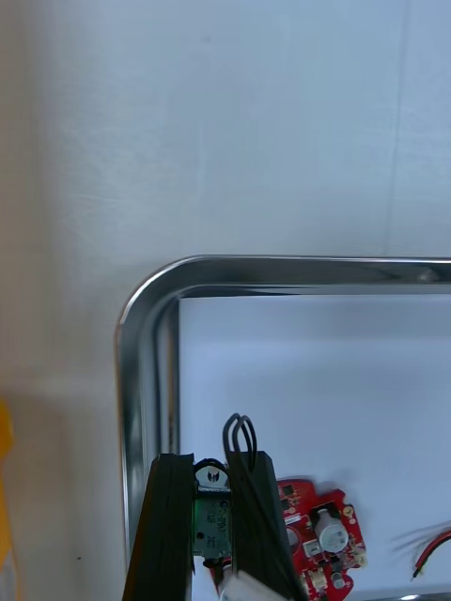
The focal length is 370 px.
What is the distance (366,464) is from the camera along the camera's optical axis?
217 millimetres

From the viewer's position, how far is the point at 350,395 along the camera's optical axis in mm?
205

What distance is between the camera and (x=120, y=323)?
15.3 cm

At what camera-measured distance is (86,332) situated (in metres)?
0.18

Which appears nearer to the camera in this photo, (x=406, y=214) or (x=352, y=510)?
(x=406, y=214)

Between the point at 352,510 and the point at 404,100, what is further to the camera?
the point at 352,510

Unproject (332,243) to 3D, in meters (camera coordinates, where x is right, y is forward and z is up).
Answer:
(0.058, 0.186, 0.024)

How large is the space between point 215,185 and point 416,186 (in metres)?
0.10

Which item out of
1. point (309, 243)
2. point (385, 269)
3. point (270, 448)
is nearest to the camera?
point (385, 269)

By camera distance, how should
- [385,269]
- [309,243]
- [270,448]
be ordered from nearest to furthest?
[385,269], [309,243], [270,448]

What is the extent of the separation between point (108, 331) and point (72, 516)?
11.4 cm

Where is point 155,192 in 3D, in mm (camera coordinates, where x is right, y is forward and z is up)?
(-28, 172, 46)

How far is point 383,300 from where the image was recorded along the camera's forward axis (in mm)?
193

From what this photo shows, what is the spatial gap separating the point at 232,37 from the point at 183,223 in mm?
84

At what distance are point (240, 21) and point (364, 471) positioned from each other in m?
0.24

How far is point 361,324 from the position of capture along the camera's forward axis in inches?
7.68

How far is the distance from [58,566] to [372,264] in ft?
0.80

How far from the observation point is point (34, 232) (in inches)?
6.74

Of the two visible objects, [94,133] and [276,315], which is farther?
[276,315]

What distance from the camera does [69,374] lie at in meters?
0.19

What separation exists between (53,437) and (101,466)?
0.101 feet

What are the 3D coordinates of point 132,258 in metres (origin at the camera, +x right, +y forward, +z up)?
(-0.040, 0.178, 0.016)

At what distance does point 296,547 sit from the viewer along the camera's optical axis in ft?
0.71
